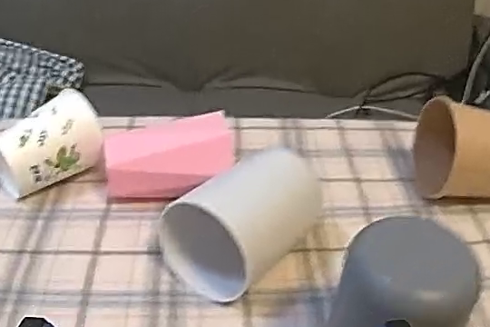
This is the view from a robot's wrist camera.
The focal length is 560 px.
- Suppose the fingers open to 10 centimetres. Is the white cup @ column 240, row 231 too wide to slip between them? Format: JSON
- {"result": false}
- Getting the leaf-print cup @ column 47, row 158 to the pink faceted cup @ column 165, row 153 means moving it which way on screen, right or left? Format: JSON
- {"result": "right"}
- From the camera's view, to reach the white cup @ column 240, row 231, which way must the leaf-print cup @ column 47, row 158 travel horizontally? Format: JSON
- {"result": "right"}
